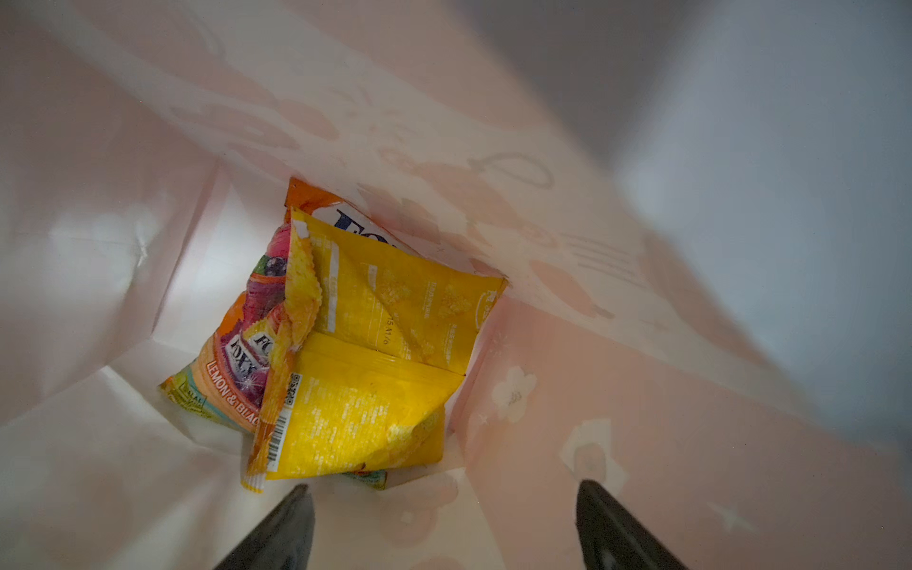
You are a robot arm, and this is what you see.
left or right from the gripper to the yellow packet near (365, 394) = left
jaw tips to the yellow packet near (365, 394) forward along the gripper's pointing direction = 3.9 in
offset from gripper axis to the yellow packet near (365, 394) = left 1.9 in and down 1.9 in
